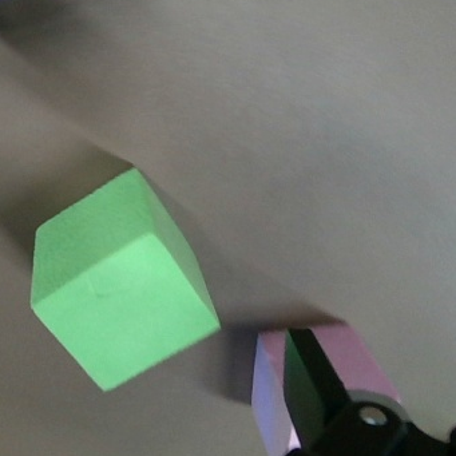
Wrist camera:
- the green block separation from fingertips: 0.05 meters
